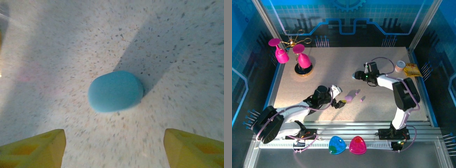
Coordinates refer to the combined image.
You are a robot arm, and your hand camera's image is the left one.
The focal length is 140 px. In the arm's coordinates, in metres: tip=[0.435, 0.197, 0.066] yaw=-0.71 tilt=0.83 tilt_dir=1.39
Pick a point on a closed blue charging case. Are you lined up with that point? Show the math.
Closed blue charging case: pixel (115, 91)
Spot straight below the gripper: (141, 129)
Gap right in the image ≈ -0.014 m
Gap up in the image ≈ 0.038 m
Image right, in the arm's axes = (cos(yaw), sin(yaw)) = (cos(-0.71), sin(-0.71)) = (0.758, -0.652)
Image up, in the arm's axes = (-sin(yaw), cos(yaw)) = (0.652, 0.758)
Move = gap right · image right + gap up · image up = -0.014 · (0.758, -0.652) + 0.038 · (0.652, 0.758) = (0.014, 0.038) m
New position = tip + move = (0.435, 0.197) + (0.014, 0.038) = (0.449, 0.235) m
Length of the move = √(0.014² + 0.038²) = 0.040 m
Lined up (within 0.02 m)? 0.040 ≥ 0.02, so no
